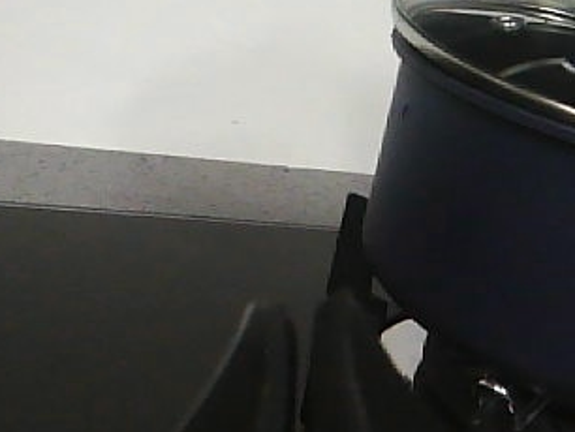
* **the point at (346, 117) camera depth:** 58.7 centimeters
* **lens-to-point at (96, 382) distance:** 36.3 centimeters
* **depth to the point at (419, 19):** 31.0 centimeters
